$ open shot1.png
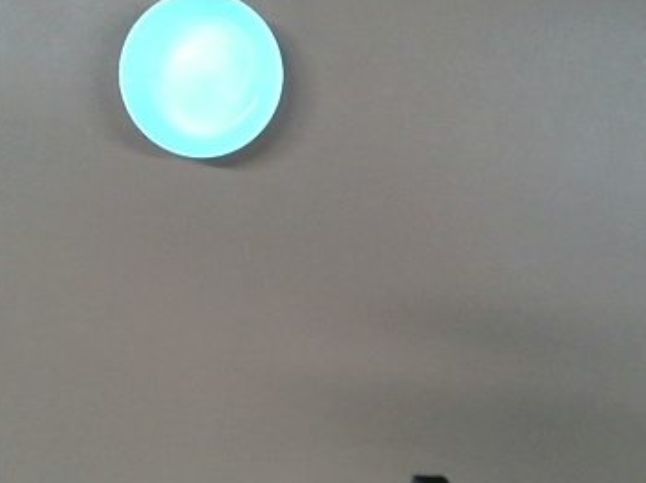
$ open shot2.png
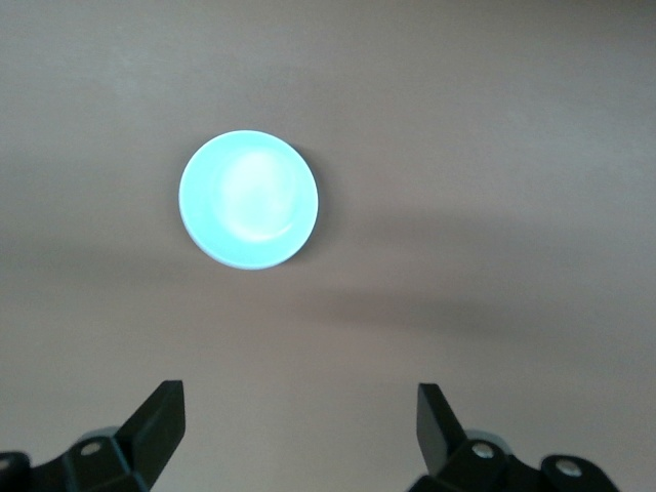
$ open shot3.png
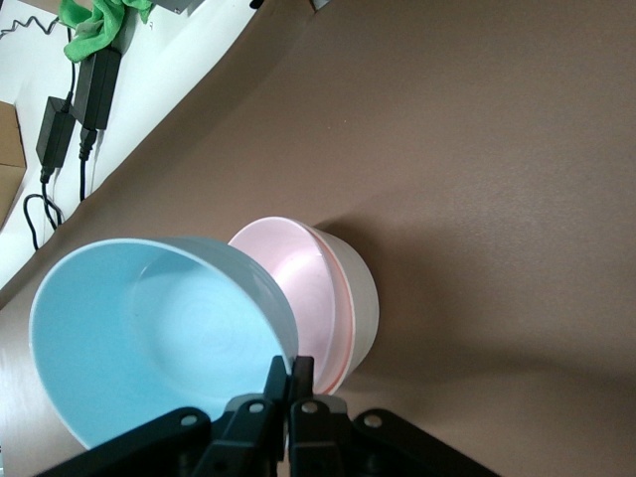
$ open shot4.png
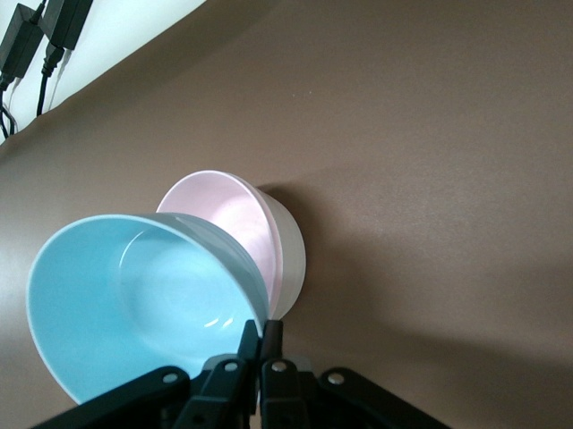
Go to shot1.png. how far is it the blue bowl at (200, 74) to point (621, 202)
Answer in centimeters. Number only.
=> 34.9
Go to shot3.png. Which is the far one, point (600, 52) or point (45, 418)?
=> point (45, 418)
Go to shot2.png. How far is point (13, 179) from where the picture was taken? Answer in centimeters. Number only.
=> 37.5
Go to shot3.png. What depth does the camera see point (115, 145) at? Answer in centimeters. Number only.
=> 51.8
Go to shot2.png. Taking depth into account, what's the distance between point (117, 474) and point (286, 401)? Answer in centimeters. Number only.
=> 35.4
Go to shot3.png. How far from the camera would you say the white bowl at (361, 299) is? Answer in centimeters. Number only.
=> 22.4
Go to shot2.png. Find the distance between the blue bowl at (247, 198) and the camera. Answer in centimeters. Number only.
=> 37.7
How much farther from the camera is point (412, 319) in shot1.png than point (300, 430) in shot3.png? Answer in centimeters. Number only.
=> 48.2
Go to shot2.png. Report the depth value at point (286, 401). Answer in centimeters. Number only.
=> 43.0
